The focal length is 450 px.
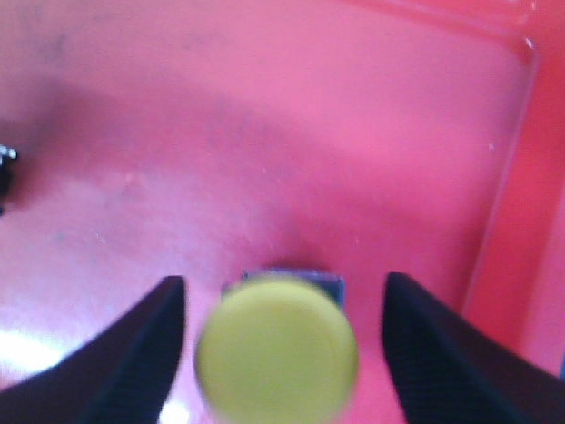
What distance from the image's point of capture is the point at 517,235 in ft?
0.578

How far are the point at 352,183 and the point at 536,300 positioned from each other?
8.1 cm

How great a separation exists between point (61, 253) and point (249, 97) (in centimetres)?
10.7

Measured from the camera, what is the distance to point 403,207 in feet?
0.634

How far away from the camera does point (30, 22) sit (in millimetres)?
214

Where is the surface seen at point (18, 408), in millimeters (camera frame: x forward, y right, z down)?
(65, -37, 27)

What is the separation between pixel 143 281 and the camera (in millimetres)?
196

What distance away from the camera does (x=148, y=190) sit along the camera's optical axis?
201mm

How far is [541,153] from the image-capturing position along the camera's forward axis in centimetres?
18.0

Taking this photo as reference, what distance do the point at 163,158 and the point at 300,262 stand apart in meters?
0.077

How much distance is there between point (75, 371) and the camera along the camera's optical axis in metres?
0.075

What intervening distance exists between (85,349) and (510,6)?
0.633ft

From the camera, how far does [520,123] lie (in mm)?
194

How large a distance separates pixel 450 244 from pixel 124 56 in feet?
0.551

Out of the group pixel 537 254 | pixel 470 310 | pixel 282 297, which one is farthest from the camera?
pixel 470 310

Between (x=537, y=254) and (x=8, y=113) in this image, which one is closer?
(x=537, y=254)

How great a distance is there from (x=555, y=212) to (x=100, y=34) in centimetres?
20.7

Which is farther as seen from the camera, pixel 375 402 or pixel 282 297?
pixel 375 402

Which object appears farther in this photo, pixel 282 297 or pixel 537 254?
pixel 537 254

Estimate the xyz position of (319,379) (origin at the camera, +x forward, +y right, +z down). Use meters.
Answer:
(0.109, 0.009, 0.040)

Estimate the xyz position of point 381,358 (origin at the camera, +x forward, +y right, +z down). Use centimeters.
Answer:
(18.7, 4.0, 6.0)

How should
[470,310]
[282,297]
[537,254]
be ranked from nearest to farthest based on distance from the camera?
[282,297] → [537,254] → [470,310]

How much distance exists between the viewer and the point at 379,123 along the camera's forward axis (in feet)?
0.650
